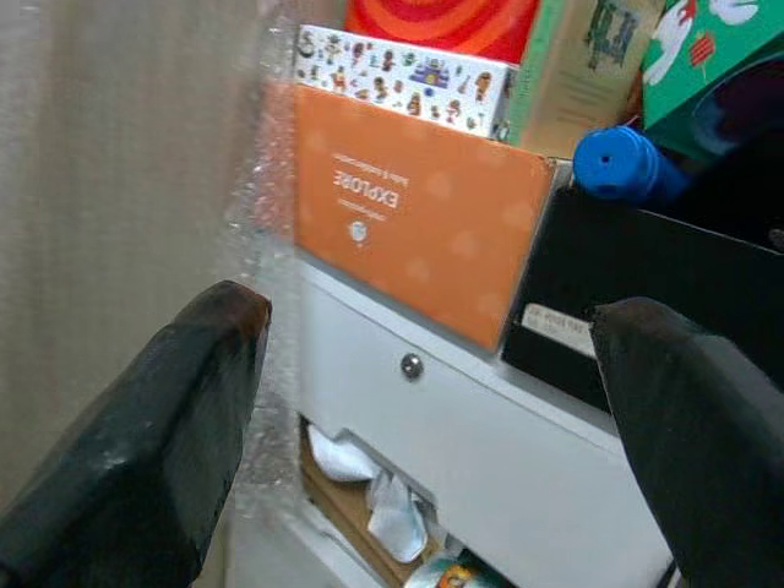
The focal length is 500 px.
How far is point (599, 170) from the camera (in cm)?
27.0
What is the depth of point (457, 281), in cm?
36.2
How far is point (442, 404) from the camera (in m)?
0.40
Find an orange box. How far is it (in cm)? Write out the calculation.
Position in the image: (417, 234)
Endpoints: (377, 289), (428, 122)
Size in pixels = sqrt((428 - 377)^2 + (289 - 122)^2) = 175 px
Real size: about 13.6 cm
Depth = focal length * real size / size in pixels = 500 * 13.6 / 175 = 38.9 cm
